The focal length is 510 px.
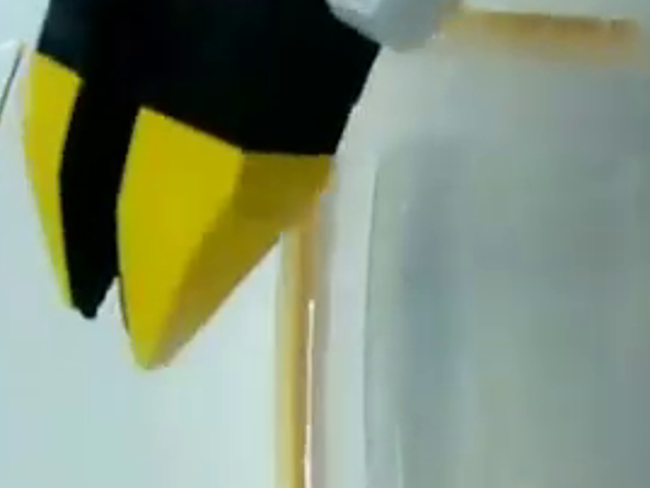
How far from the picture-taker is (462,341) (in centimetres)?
19.4

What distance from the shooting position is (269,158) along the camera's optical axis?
0.07 m

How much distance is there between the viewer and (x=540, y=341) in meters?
0.18

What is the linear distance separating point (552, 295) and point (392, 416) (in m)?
0.08

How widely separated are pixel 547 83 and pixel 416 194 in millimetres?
81

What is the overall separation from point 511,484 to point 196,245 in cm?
16.6

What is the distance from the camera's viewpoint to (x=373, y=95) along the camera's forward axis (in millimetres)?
232

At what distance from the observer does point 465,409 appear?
188 millimetres

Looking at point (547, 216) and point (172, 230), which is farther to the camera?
point (547, 216)

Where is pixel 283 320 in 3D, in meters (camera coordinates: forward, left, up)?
(0.218, 0.018, -0.032)

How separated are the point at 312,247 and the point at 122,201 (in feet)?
0.48

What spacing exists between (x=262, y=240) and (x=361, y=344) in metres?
0.14

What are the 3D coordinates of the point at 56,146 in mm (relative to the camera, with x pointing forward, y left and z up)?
(82, 50, 17)

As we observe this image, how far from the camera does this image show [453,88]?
0.22m

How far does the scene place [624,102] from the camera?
198mm

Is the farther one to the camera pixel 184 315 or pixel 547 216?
pixel 547 216

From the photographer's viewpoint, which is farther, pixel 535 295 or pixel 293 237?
pixel 293 237

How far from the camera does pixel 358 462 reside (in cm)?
19.5

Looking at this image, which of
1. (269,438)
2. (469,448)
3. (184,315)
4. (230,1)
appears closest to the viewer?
(230,1)

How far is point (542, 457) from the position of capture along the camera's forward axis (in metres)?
0.17

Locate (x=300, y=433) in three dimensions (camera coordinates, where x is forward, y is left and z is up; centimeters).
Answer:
(20.5, 1.3, -7.8)

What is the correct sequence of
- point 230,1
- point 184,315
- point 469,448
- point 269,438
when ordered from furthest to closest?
point 269,438, point 469,448, point 184,315, point 230,1

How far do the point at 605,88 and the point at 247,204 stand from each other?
0.20 meters
